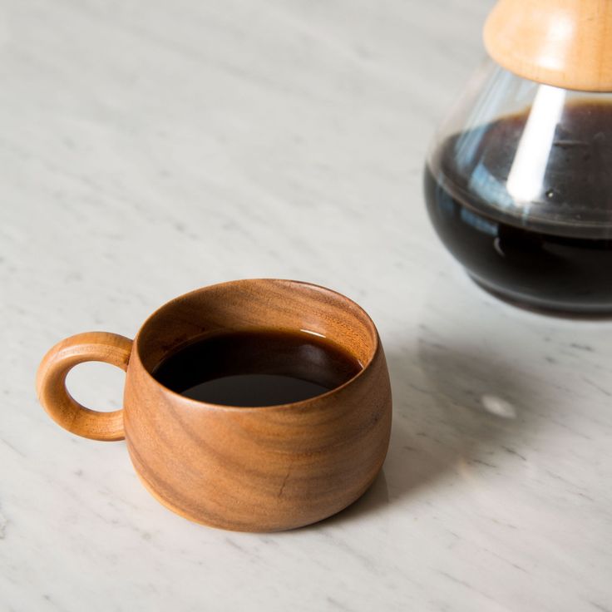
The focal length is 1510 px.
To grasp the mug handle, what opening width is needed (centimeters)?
3.1 cm
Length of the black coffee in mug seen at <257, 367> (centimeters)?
7.2 cm
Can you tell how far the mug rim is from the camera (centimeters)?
48.6 cm
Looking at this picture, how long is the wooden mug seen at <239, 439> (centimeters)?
11.6 cm
